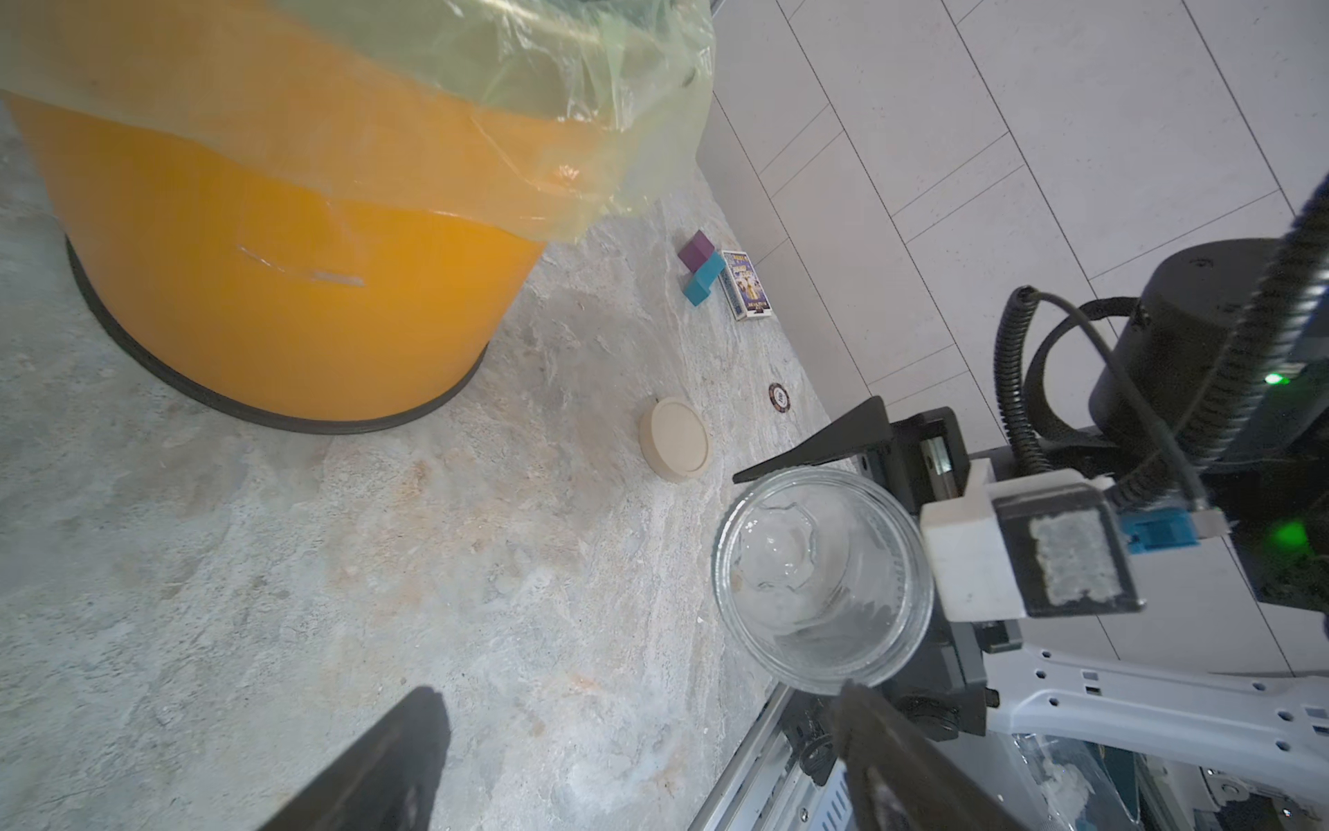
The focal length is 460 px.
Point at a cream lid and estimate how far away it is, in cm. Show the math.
Pixel: (673, 448)
Opposite edges: (660, 398), (687, 478)
Span in pixels = √((687 − 660)² + (478 − 398)²) = 84 px
Actual span ≈ 7.8 cm
Depth = focal length × actual span / span in pixels = 460 × 7.8 / 84 = 42.7 cm
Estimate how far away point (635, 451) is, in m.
0.441
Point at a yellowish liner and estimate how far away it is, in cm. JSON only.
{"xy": [503, 86], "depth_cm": 12.6}
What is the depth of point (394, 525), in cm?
30.0
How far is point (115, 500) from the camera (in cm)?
23.0
